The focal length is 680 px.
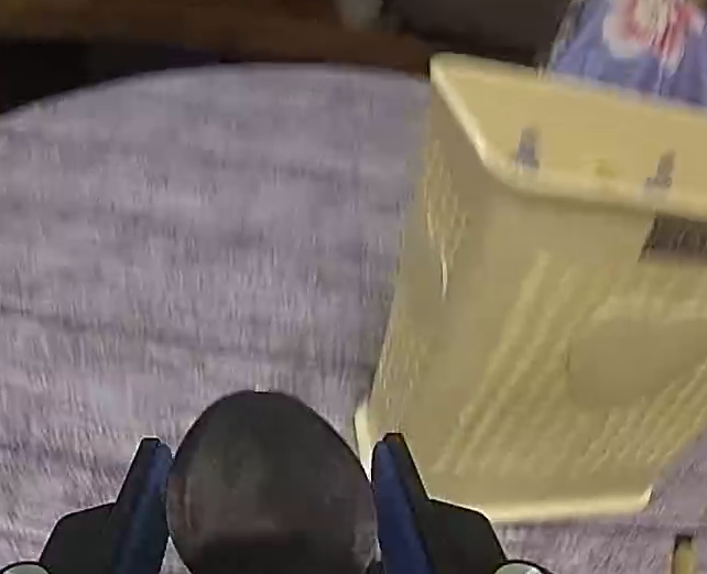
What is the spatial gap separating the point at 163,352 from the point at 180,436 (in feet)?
0.16

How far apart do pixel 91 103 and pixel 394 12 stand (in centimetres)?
41.5

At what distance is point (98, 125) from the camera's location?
445mm

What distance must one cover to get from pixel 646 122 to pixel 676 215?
0.08 metres

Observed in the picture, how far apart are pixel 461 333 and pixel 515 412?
1.73 inches

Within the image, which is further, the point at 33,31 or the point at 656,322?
the point at 33,31

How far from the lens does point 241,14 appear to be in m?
0.70

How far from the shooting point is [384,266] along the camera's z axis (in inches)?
14.79

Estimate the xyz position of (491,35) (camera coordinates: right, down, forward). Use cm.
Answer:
(16.3, -28.4, 72.4)

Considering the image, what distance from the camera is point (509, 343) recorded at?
7.41 inches

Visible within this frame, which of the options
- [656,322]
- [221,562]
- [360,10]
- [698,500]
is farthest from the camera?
[360,10]

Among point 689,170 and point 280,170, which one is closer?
point 689,170

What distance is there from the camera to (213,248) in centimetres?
36.0

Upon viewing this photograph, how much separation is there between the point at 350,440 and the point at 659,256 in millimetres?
154

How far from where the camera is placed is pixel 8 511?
0.712ft

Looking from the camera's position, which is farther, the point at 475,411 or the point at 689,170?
the point at 689,170

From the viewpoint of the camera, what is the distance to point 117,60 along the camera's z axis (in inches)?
35.82

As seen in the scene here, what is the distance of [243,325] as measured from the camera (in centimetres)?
32.0

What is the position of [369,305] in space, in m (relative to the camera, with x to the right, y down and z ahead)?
(0.008, 0.010, 0.347)

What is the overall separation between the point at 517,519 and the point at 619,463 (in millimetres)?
47

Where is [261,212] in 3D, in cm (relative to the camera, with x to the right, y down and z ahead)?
(-5.4, -4.4, 39.5)

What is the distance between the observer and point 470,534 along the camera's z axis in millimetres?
91

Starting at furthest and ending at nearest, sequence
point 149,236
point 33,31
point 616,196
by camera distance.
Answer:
point 33,31
point 149,236
point 616,196
